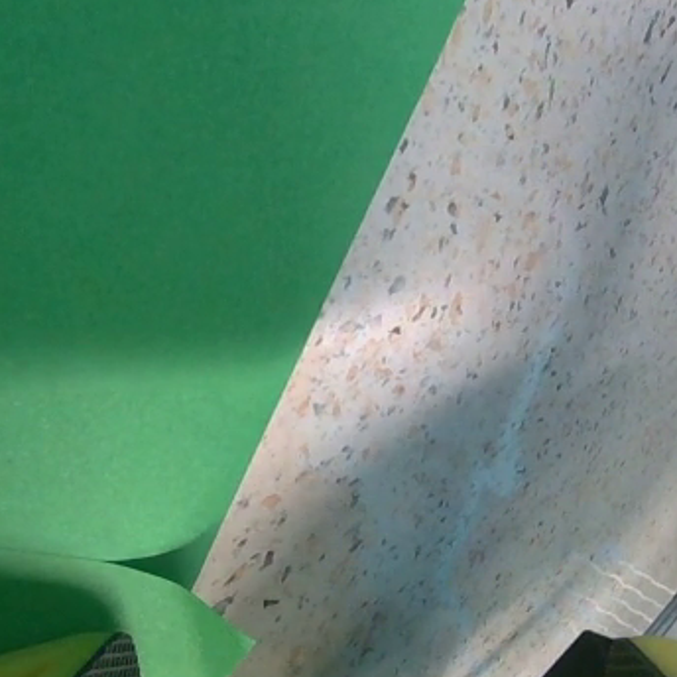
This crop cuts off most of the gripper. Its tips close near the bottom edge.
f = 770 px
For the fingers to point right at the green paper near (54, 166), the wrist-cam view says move up.
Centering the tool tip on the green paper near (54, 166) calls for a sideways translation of 1 inch to the left.
